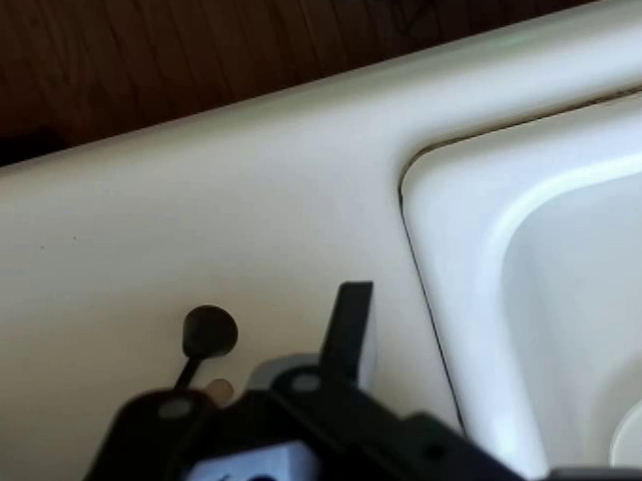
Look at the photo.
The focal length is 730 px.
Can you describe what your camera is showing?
I'm looking down at a white countertop with a white sink basin set into it on the right. A small black utensil with a rounded end lies near my gripper at the bottom. Beyond the counter's edge, at the top, there is a dark brown wood surface.
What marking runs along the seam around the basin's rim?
A thin dark line
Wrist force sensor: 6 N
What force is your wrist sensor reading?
6 N
Which is closer: the spot at pixel (523,430), the spot at pixel (615,243)?
The spot at pixel (523,430).
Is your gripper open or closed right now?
My gripper looks open, with a gap between its fingers.
From the camera's point of view, is the black spoon seen at (210,332) more than 100 cm away? Reply YES or NO.
NO.
camera-to-spot at pixel (83,56) minus camera-to-spot seen at (90,260)?
93.6 cm.
What is the distance between the camera and the sink seen at (471,280)?
42.8 cm.
